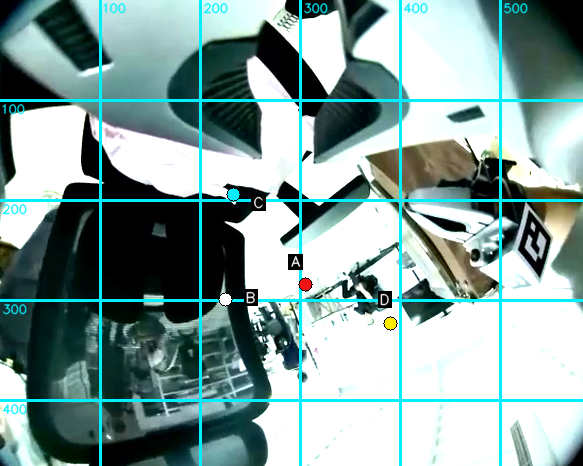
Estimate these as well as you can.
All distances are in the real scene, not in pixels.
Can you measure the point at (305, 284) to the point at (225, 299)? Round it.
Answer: About 2.9m
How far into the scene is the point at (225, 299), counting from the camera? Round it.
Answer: About 0.3m
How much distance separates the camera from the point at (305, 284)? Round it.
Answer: About 3.1m
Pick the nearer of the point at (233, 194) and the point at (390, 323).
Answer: The point at (233, 194)
